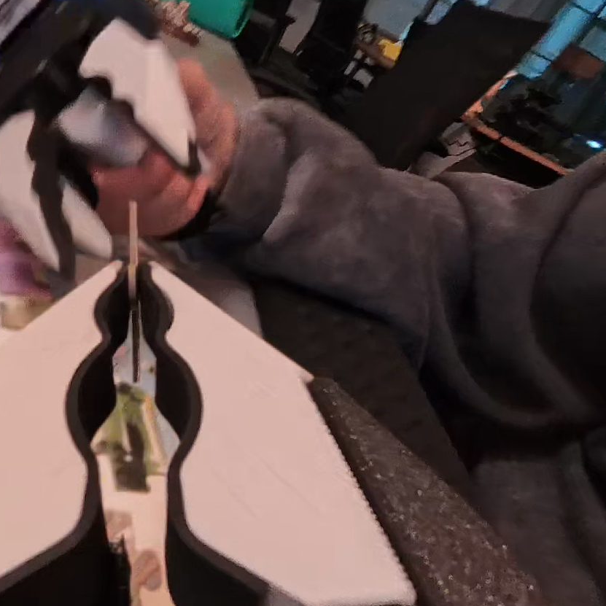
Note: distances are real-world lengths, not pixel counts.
dist the point at (299, 331) to the point at (13, 313)?
Answer:
Roughly 19.1cm in a straight line.
Relative to the camera, is the point at (605, 322) farther off than the point at (318, 528)? True or false?
Answer:
true
Tell me how far into the scene the point at (441, 251) sits, measured from the camera.
Answer:
It's 49.9cm away.
What's the camera's distance to the point at (453, 254)?
Answer:
It's 50.3cm away.
How much distance separates the camera from the point at (501, 133)?
Answer:
Roughly 358.7cm.
